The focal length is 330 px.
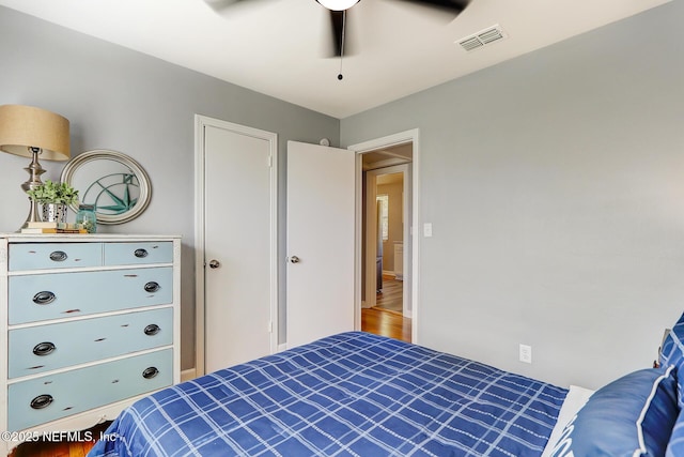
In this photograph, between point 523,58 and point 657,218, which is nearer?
point 657,218

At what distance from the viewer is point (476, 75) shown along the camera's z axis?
258 cm

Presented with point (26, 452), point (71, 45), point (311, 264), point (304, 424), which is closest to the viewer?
point (304, 424)

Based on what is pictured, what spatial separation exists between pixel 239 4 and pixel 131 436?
193 centimetres

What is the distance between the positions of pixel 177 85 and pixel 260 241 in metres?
1.41

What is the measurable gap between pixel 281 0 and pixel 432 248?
2096 millimetres

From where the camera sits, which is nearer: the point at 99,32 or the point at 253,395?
the point at 253,395

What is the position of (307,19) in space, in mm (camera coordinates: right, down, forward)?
(-209, -1253, 1955)

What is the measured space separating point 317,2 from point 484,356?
2.60m

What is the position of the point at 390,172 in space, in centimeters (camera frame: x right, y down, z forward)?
(79, -90, 525)

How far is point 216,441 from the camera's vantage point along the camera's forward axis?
930 mm

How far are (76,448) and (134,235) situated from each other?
121 centimetres

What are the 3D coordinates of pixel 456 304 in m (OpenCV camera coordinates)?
(0.94, 0.62, 2.67)

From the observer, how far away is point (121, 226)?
7.34ft

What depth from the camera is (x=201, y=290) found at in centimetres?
260

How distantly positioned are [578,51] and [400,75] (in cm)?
119

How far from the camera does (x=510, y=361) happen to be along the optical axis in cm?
237

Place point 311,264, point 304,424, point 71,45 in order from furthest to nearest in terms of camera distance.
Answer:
point 311,264 > point 71,45 > point 304,424

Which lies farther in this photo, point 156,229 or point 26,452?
point 156,229

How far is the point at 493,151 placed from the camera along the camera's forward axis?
2.48 meters

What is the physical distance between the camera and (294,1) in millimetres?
1791

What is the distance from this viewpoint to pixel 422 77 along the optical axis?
2.69 metres

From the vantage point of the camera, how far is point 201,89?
264cm
